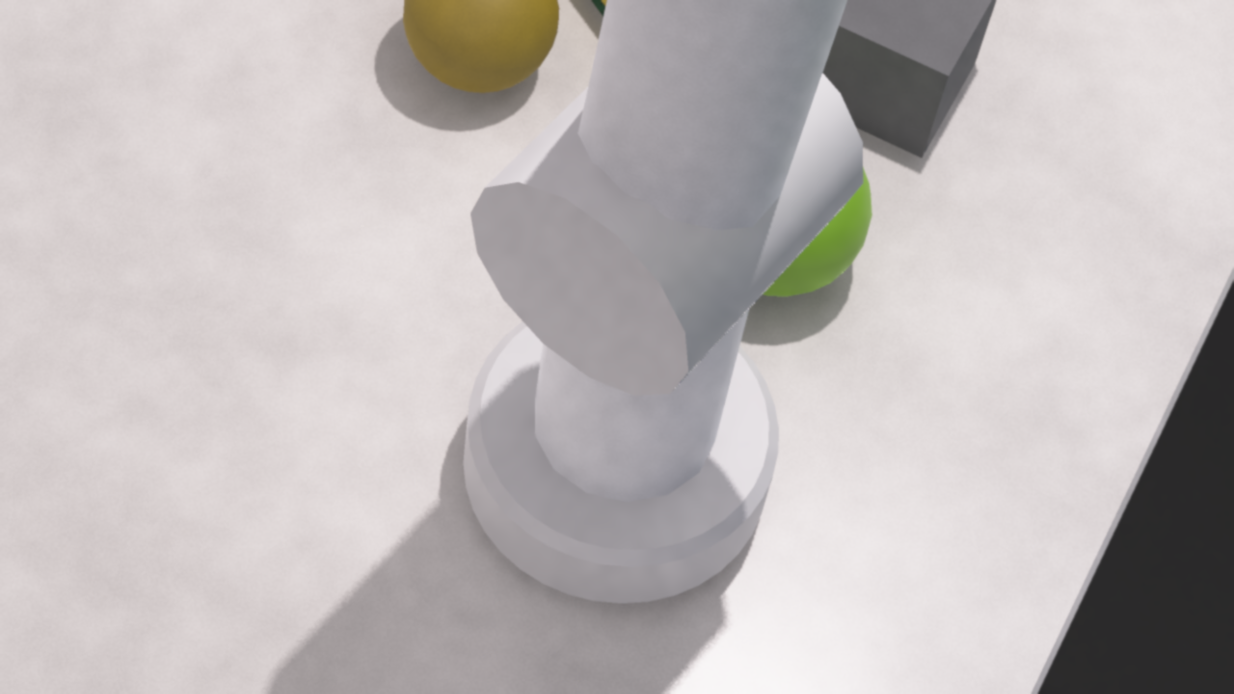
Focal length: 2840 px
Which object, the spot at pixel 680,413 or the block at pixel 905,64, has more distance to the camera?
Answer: The block at pixel 905,64
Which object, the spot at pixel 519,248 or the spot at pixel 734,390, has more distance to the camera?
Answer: The spot at pixel 734,390
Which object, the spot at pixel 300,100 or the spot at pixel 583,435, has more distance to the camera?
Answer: The spot at pixel 300,100
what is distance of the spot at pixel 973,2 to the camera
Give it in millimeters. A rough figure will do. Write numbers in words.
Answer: One thousand twenty-five millimetres
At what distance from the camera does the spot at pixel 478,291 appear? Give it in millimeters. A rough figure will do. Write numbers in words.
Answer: One thousand two millimetres
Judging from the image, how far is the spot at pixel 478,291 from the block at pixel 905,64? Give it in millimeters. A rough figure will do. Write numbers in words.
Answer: One hundred seventy-three millimetres
